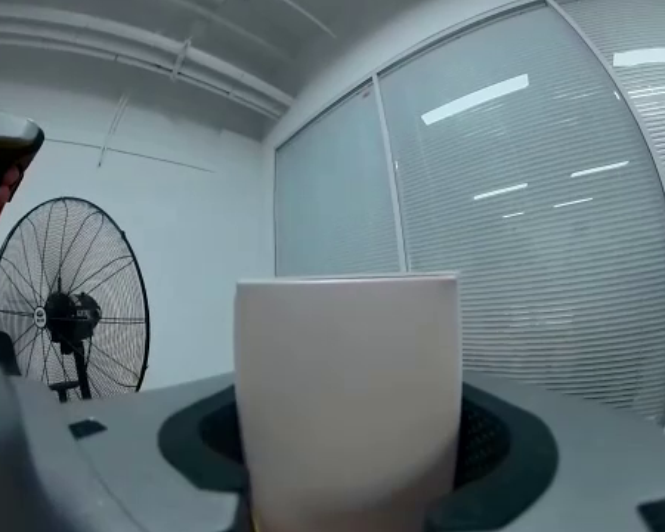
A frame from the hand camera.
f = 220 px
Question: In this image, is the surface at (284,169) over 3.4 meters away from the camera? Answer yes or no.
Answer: No.

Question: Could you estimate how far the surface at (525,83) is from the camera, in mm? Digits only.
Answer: 565

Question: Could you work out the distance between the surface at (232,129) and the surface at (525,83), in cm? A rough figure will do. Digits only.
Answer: 230

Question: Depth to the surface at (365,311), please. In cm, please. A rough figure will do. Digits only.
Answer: 7

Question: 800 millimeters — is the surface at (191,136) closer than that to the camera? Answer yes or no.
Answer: No.

